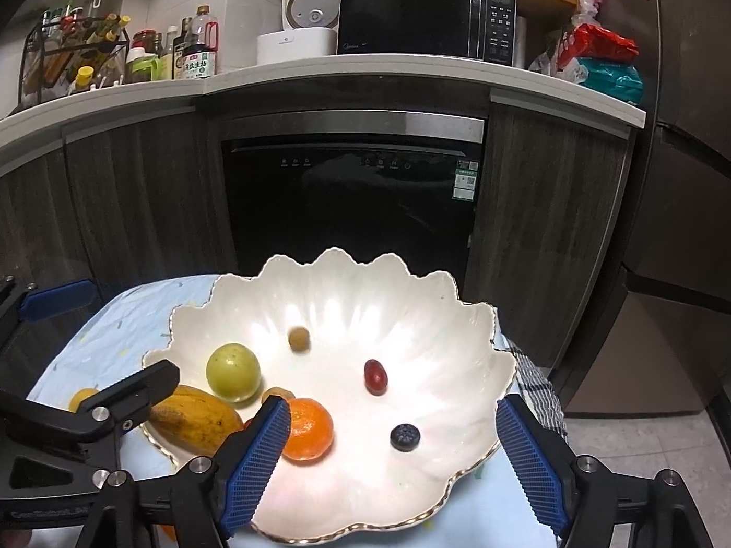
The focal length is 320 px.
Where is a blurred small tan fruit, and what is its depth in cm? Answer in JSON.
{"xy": [298, 339], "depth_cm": 29.5}
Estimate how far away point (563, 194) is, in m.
0.58
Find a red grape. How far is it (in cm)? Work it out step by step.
Pixel: (376, 377)
Endpoints: (376, 360), (376, 395)
Span in the image = 395 − 360 = 35 px
Real span ≈ 3.0 cm
Depth = focal length × real span ÷ span in the image = 320 × 3.0 ÷ 35 = 27.4 cm
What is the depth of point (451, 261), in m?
0.71
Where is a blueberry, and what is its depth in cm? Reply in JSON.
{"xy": [405, 437], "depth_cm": 21.8}
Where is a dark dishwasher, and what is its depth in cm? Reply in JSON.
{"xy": [352, 198], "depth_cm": 65.8}
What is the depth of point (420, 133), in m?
0.56
